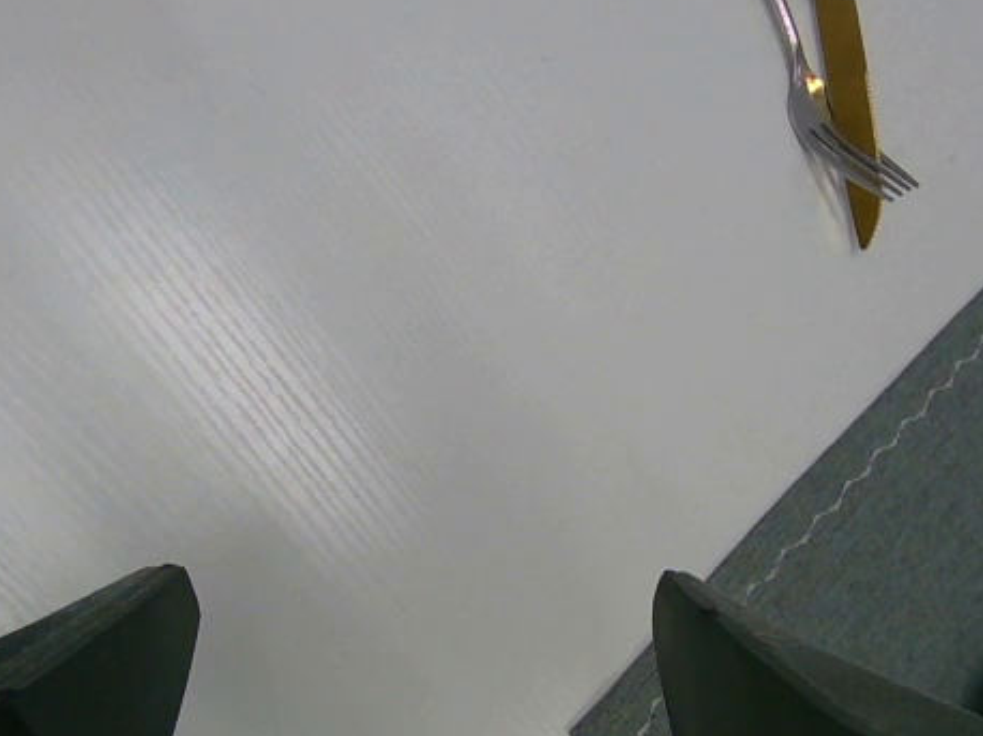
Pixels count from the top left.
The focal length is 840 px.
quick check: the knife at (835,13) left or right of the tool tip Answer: Right.
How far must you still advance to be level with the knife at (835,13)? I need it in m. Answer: 0.30 m.
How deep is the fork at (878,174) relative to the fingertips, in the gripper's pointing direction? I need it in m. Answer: 0.25 m.
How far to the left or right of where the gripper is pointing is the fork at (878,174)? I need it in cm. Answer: Right 19 cm.
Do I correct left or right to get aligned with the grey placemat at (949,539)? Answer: Right.
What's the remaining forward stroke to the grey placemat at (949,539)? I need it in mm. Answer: 155 mm.
